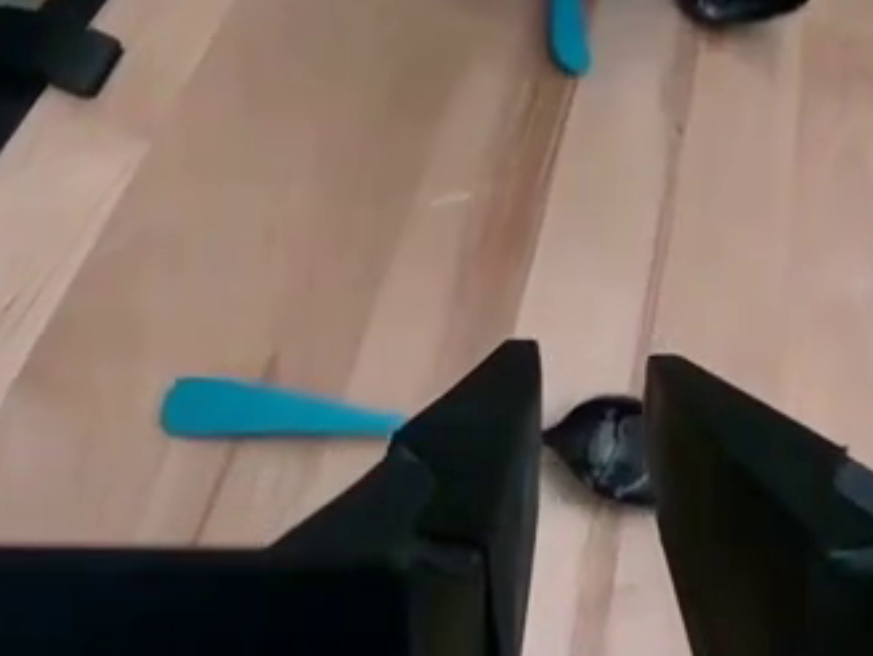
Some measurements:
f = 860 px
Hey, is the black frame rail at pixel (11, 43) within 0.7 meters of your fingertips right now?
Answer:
yes
